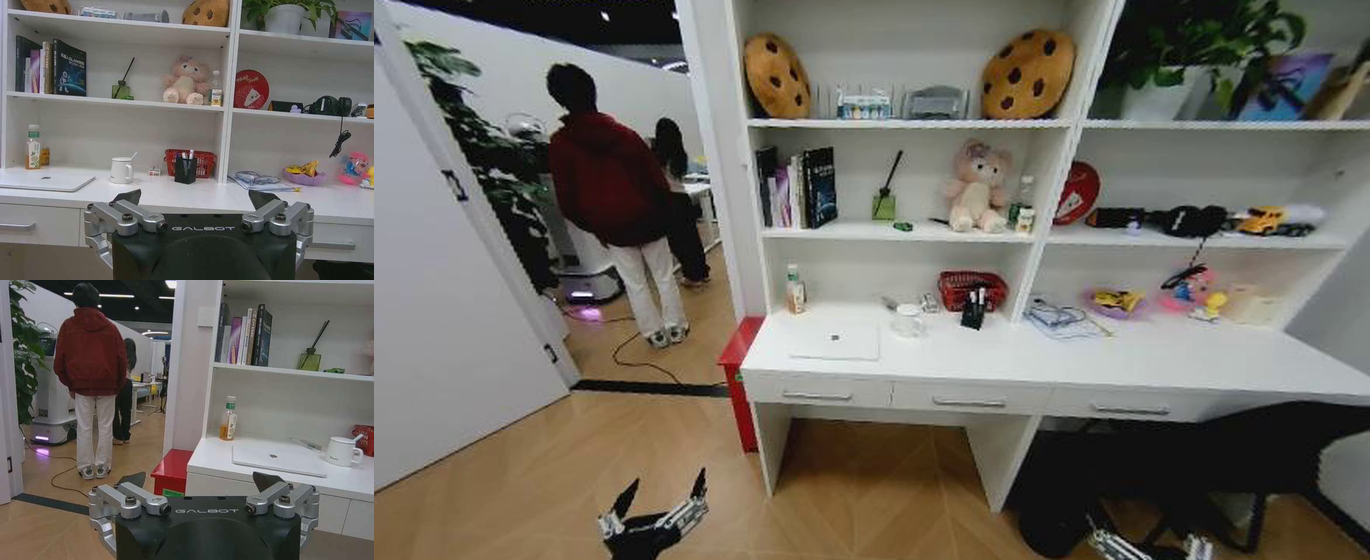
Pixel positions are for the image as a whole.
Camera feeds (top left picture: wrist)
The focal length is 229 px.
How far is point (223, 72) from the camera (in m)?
1.108
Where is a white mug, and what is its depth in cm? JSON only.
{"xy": [121, 170], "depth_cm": 90.4}
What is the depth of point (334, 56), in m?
1.178
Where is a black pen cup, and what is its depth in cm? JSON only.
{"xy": [186, 169], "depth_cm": 98.3}
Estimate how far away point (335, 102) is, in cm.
103.0
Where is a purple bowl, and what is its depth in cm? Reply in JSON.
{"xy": [303, 175], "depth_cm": 109.2}
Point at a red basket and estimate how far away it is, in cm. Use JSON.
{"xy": [201, 164], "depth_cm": 110.4}
